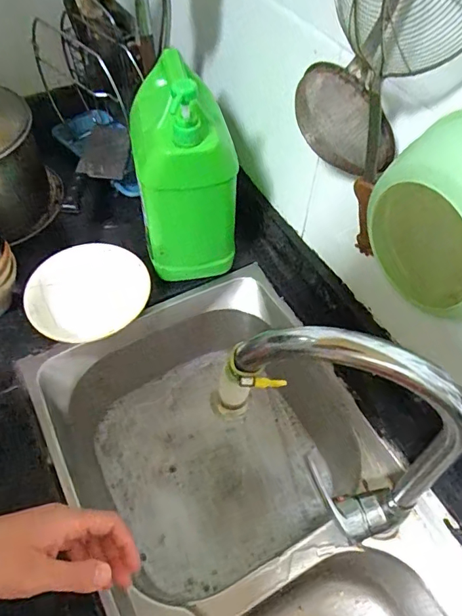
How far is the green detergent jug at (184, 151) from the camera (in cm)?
68.2
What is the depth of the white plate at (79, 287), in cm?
70.1
